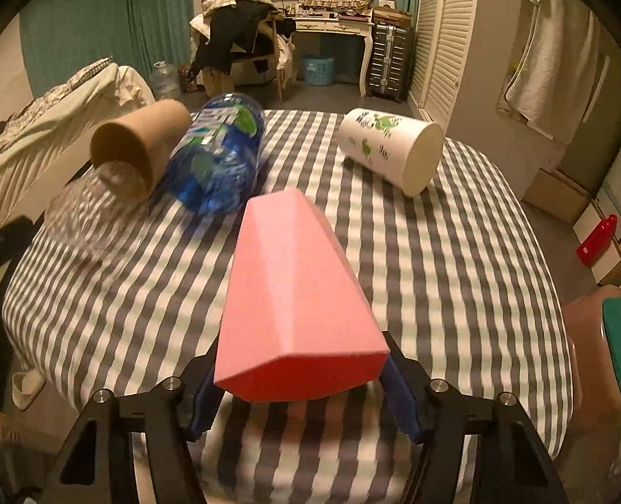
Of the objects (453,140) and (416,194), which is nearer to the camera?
(416,194)

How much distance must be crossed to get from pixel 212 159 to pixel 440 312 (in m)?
0.179

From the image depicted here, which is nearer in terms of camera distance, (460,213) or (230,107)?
(230,107)

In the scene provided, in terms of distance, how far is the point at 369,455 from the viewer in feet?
0.311

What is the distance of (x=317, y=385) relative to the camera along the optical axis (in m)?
0.082

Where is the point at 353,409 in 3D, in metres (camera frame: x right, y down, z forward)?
(0.022, 0.080, 0.111)

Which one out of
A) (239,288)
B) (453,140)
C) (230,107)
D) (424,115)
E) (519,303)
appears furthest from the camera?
(424,115)

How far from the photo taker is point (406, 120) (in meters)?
0.181

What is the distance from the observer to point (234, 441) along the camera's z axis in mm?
97

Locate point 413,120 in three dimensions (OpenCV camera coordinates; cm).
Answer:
(8.5, -11.0, 18.0)

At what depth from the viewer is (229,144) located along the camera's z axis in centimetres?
15.2

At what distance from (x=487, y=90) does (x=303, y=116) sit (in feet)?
3.420

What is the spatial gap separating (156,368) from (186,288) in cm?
5.6

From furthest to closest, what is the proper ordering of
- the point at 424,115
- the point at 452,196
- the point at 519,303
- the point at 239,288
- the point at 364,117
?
the point at 424,115
the point at 452,196
the point at 364,117
the point at 519,303
the point at 239,288

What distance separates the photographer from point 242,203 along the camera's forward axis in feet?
0.629

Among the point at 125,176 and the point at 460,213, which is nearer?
the point at 125,176

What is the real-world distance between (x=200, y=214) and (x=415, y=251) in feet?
0.557

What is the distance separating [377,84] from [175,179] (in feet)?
7.452

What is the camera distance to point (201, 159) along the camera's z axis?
151 millimetres

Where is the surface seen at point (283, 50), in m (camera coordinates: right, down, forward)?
(-0.174, -1.413, 1.370)

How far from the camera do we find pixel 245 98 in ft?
0.664

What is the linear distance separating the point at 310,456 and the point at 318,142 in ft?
0.935

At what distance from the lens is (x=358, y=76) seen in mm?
2038
